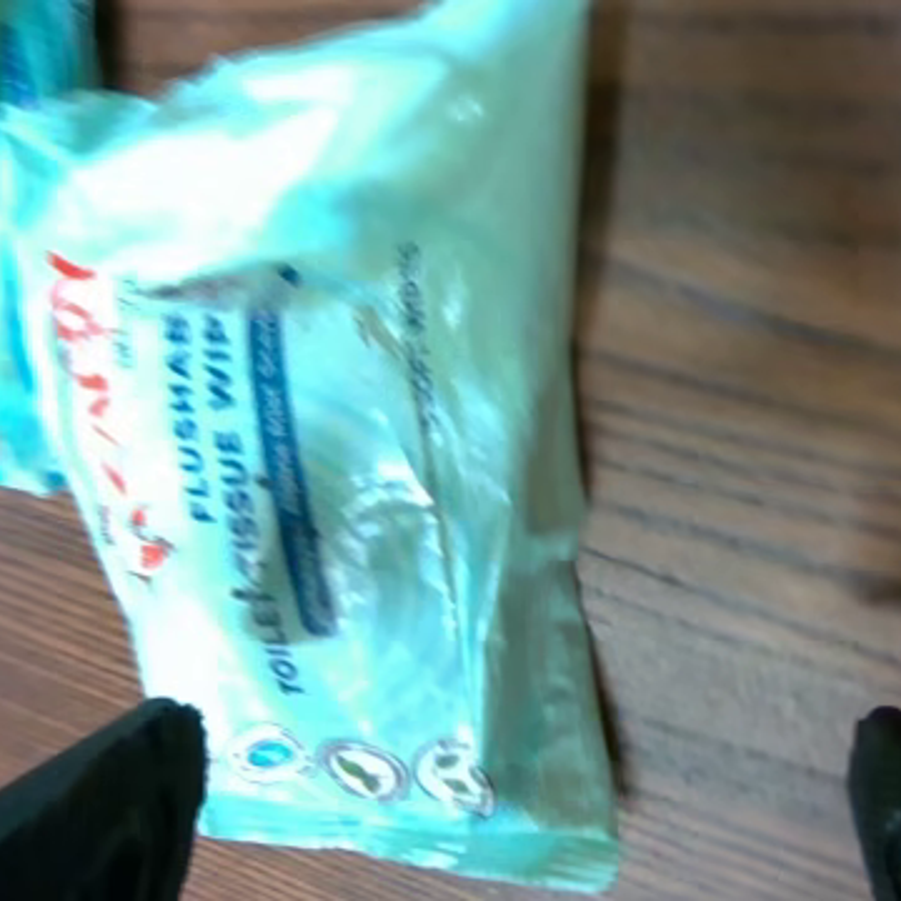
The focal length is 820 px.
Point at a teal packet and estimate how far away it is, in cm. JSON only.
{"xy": [296, 226], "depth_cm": 8.9}
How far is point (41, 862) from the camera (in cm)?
6.5
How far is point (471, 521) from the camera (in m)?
0.101
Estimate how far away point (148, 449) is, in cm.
9.8
